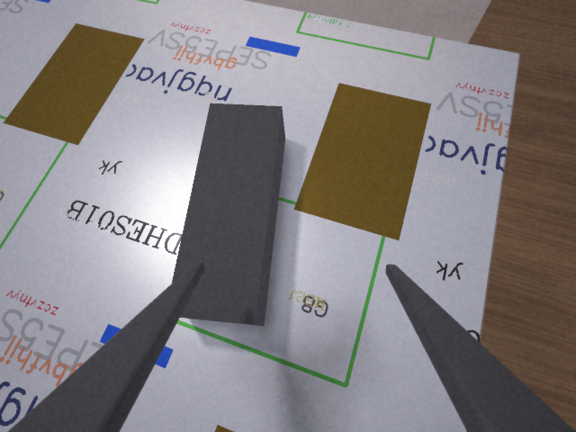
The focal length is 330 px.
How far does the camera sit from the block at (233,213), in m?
Around 0.224 meters.
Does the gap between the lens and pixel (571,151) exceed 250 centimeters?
no
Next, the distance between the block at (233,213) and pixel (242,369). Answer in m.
0.111 meters
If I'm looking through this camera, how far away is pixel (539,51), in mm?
Approximately 1356 millimeters.
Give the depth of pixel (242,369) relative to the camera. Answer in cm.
Around 23.0 centimeters.
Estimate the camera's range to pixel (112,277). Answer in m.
About 0.258 meters from the camera.
